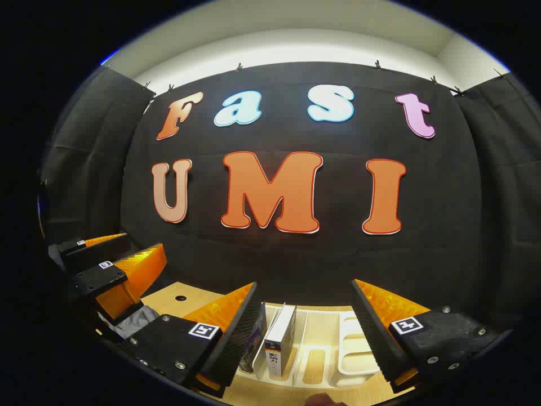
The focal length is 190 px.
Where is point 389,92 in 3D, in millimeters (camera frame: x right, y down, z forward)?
(477, -552, 512)

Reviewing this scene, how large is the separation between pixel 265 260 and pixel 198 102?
907 millimetres

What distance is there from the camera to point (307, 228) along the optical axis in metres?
0.619

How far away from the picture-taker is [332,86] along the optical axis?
577 millimetres

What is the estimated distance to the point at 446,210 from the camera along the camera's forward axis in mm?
478

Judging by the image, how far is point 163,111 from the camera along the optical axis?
2.633 feet

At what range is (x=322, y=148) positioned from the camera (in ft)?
1.944

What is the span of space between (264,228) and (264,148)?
336mm

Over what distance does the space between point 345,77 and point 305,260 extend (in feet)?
2.931

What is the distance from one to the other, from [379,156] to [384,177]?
91 mm

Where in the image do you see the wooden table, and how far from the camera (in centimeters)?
(173,302), 62.4 centimeters

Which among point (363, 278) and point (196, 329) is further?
point (363, 278)

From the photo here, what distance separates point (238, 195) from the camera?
0.671m

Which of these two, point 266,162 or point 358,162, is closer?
point 358,162

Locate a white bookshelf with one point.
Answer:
(357,361)

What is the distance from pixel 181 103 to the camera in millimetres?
768

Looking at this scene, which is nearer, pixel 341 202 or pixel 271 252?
pixel 341 202

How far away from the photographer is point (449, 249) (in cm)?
47.1

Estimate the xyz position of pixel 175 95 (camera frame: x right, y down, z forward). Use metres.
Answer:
(-0.604, -0.721, 0.784)
